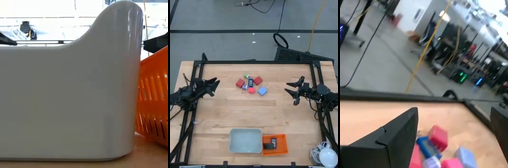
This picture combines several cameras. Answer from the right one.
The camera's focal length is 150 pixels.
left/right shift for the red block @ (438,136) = 1.4 cm left.
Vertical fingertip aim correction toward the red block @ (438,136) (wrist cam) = Down.
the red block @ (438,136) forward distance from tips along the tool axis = 22.0 cm.
